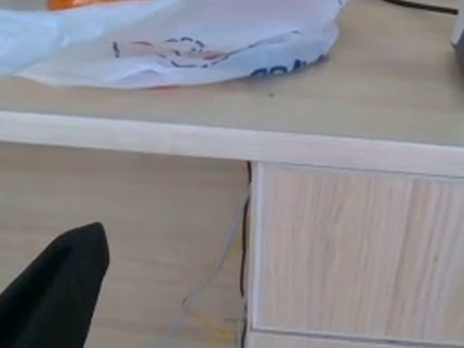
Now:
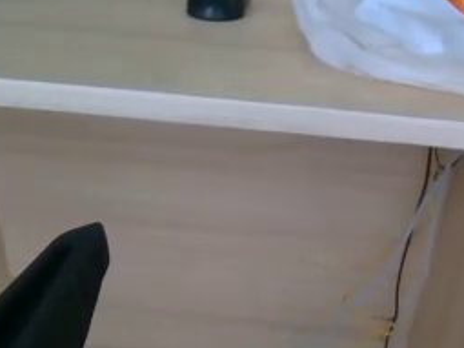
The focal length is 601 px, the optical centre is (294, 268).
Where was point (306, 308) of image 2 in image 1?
[156, 309]
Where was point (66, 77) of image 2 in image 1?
out of view
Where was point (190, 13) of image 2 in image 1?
out of view
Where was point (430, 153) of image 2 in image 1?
hidden
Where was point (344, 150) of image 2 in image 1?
hidden
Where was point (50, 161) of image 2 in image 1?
out of view
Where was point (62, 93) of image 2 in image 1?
out of view
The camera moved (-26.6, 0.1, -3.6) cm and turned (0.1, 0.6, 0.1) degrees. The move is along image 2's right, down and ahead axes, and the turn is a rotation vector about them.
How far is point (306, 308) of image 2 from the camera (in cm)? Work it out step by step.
Same point in image 1: (156, 309)
Lens distortion: small
Without the rotation = (156, 309) rotated by (-0.1, -0.6, -0.1) degrees = (149, 310)
Shift in x = 149 − 306 = -157 px
Pixels from centre = 149 − 294 = -145 px
Depth = (focal length × move right − pixels from centre × move ahead) ÷ shift = (601 × (-26.6) − (-145) × (-3.6)) ÷ (-157) = (-15986.6 − 522) ÷ (-157) = -16508.6 ÷ (-157) = 105.2 cm
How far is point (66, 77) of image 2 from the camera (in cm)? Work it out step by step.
Same point in image 1: out of view, so can't triangulate
Estimated depth ≈ 36.9 cm
